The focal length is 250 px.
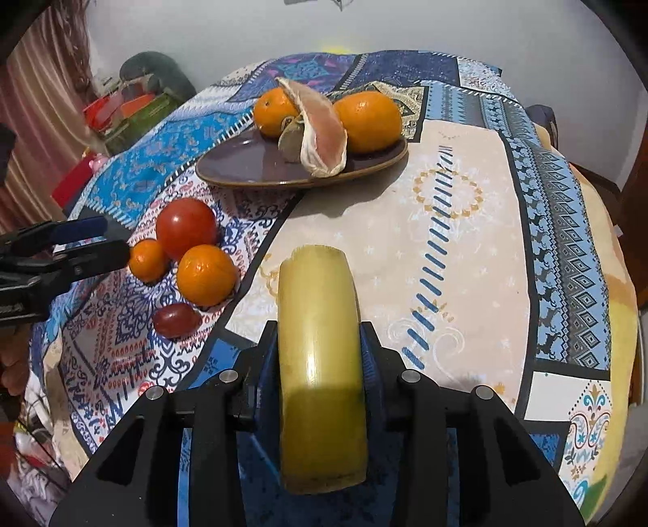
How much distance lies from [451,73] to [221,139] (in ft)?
1.316

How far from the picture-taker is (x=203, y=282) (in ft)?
0.416

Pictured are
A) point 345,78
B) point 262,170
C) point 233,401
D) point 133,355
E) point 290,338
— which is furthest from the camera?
point 345,78

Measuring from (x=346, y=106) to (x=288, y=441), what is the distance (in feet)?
0.726

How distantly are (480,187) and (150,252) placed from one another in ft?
0.834

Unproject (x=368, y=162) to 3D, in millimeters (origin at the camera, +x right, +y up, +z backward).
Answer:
(42, 86, -188)

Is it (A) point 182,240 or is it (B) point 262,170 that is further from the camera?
(B) point 262,170

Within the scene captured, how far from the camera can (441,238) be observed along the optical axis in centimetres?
14.0

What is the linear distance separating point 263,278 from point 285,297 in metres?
0.036

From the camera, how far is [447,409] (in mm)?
62

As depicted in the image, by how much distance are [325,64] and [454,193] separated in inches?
17.77

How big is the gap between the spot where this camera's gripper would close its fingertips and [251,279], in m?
0.052

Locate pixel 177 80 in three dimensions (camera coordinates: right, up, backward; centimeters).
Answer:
(-81.9, 110.8, -99.4)

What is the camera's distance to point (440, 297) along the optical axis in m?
0.121

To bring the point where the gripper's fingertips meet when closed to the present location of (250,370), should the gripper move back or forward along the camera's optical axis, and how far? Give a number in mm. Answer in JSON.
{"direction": "back", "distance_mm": 49}

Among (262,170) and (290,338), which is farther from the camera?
(262,170)

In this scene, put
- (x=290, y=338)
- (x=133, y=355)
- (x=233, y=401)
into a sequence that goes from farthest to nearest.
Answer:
(x=133, y=355) → (x=290, y=338) → (x=233, y=401)

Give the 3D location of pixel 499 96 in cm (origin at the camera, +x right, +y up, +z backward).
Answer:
(28.7, 27.0, -24.1)

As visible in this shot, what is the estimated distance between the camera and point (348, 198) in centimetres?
16.9

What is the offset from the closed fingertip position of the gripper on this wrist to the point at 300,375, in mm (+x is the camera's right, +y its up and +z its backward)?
(-7, -3, 41)

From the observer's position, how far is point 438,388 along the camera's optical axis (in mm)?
67

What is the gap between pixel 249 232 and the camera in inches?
6.66

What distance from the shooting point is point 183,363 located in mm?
121

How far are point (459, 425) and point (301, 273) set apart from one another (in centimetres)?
8.9

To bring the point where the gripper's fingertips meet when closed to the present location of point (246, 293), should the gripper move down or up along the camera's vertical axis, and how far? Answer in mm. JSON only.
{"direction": "up", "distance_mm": 22}

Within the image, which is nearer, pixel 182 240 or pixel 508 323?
pixel 508 323

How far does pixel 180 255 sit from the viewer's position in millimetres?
153
